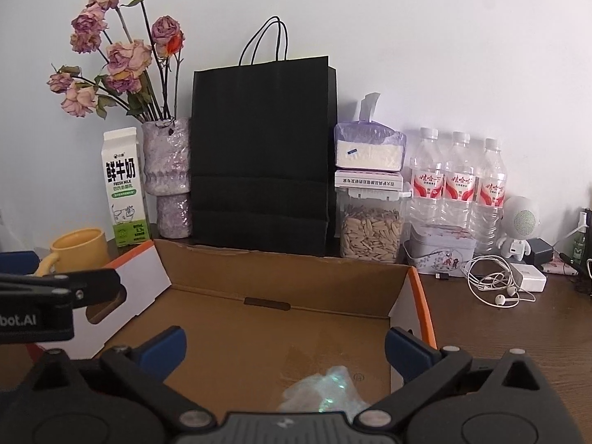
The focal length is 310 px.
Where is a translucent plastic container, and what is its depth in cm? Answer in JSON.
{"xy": [371, 211], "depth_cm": 45.7}
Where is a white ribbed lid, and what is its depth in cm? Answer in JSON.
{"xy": [426, 132], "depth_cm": 45.6}
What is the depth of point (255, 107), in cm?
45.5
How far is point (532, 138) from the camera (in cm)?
41.2
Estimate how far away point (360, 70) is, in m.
0.470
